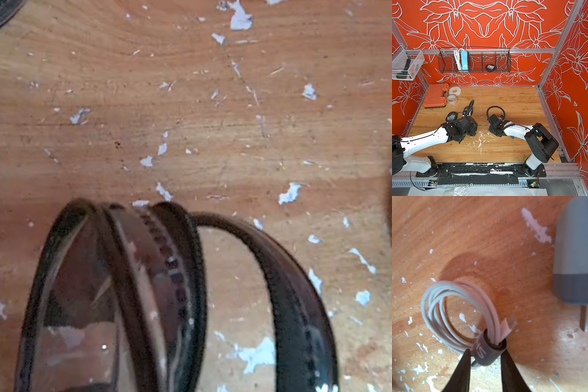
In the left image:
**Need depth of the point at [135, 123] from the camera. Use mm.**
Maybe 205 millimetres.

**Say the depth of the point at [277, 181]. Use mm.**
Its depth is about 217 millimetres.

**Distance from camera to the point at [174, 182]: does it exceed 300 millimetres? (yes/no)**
No

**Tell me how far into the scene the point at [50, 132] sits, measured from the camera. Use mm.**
Approximately 196 millimetres.

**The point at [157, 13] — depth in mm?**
214 millimetres from the camera.

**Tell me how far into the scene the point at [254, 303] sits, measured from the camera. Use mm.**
The point at [254, 303] sits about 206 millimetres away.

